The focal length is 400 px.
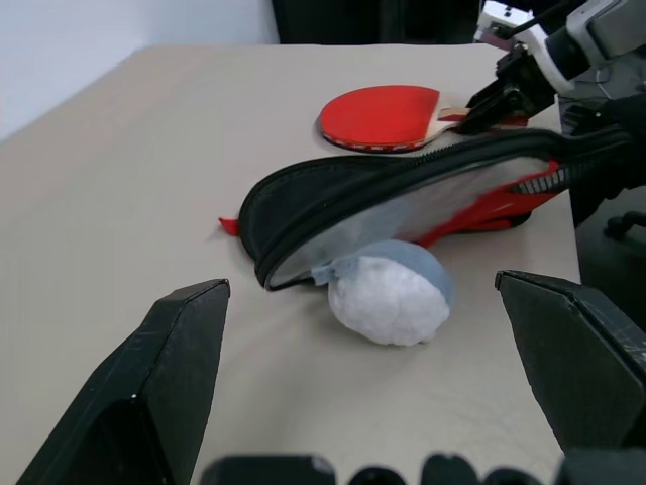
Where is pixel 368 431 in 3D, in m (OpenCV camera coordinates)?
(0.026, 0.107, 0.227)

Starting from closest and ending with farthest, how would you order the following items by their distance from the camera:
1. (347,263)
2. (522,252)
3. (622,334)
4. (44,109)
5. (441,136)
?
(622,334) → (347,263) → (522,252) → (441,136) → (44,109)

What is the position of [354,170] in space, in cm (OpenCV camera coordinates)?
(3.1, -7.4, 39.6)

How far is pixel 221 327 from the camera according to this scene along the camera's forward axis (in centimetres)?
9.9

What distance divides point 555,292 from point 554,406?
23 millimetres

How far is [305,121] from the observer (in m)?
0.487

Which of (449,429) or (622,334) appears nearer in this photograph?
(622,334)

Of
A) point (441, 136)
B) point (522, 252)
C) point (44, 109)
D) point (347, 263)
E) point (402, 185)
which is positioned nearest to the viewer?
point (402, 185)

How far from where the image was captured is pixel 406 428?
227 millimetres

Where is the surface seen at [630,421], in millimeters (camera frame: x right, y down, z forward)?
(47, 27, 60)

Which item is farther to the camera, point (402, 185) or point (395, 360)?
point (395, 360)

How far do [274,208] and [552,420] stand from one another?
0.307 metres

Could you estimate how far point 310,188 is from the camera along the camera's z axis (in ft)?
1.257

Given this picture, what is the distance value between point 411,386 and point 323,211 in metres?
0.135

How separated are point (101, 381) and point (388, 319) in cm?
18.1

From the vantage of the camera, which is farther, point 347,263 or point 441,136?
point 441,136

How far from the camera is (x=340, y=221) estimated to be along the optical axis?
174 mm

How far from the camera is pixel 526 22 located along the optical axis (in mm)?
353

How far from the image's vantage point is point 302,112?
19.82 inches

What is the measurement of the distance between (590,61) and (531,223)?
14.6cm

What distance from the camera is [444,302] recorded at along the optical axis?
0.754ft

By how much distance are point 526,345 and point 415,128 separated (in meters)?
0.383

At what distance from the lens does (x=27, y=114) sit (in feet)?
2.004
